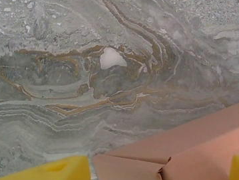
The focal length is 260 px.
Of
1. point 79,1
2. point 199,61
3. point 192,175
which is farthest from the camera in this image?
point 199,61

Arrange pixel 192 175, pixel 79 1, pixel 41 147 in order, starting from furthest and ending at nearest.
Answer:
pixel 79 1
pixel 41 147
pixel 192 175

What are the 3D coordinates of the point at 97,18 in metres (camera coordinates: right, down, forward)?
(-0.018, -0.058, 0.215)

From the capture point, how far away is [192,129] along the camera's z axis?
153 mm

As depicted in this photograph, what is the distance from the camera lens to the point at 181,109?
219 mm

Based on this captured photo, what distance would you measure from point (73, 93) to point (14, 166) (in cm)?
5.9

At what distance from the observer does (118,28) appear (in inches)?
8.62

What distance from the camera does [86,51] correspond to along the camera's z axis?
0.21 meters

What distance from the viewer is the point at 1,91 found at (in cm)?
18.3

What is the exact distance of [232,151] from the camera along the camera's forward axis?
0.10 metres

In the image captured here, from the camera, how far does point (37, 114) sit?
186mm

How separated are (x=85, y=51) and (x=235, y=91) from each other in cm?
14.5

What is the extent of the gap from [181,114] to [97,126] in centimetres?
7.1

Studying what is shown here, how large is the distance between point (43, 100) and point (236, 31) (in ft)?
0.66

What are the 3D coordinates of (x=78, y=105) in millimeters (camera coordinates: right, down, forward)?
(-29, 11, 195)

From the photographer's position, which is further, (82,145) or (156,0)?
(156,0)

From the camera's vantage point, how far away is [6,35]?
192 millimetres

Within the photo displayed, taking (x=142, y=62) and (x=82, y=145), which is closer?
(x=82, y=145)

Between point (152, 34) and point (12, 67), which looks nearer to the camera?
point (12, 67)

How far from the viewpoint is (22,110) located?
184 mm

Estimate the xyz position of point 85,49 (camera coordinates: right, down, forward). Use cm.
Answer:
(-2.6, -3.2, 20.6)

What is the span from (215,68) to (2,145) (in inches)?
7.22

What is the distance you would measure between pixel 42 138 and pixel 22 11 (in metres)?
0.09
